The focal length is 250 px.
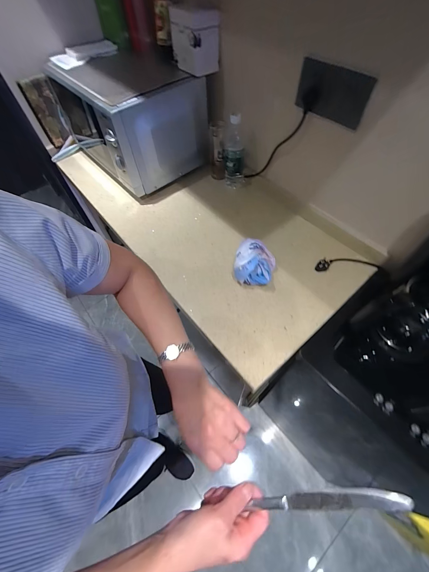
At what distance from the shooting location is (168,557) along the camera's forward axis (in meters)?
0.256

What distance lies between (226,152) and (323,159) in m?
0.305

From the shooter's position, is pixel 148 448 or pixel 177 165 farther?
pixel 177 165

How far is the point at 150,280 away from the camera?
37.6 cm

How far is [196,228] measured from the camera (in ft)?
2.568

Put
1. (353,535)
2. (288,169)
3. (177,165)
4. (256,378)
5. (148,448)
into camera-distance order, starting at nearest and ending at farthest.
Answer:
(148,448) < (256,378) < (288,169) < (177,165) < (353,535)

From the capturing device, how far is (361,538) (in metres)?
0.954

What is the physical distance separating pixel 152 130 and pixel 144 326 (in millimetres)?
613

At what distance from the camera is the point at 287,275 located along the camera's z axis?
2.247 feet

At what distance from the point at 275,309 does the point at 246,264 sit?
0.134m

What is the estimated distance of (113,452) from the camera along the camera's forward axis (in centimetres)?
25.6

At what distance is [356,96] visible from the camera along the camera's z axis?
19.80 inches

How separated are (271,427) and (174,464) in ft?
1.495

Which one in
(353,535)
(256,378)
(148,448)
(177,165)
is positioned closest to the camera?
(148,448)

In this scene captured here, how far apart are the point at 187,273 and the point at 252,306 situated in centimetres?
20.2

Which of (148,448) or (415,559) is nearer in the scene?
(148,448)

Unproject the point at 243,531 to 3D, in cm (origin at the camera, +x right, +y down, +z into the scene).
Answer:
(3.2, 27.3, 27.5)

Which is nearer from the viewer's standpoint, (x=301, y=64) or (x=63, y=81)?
(x=301, y=64)

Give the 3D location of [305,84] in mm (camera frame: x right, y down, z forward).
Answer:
(208, -463, 569)

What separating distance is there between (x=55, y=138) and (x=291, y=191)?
95.1 centimetres

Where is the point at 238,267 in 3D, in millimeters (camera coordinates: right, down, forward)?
(61, -46, 627)

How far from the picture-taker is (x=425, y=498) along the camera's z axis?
89.3 cm

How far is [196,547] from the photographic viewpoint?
0.257 metres
